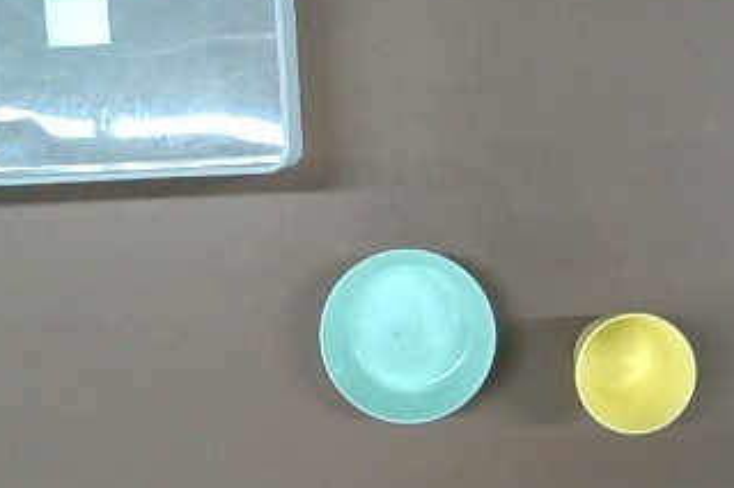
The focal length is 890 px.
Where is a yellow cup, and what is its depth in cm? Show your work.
Location: (634, 358)
Opposite edges: (574, 374), (696, 374)
Apparent size = 696 - 574 = 122 px
Physical size: about 7.9 cm
Distance = focal length * physical size / apparent size = 890 * 7.9 / 122 = 57.6 cm
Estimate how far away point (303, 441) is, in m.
0.655
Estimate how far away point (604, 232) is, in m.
0.631
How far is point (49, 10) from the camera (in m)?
0.624
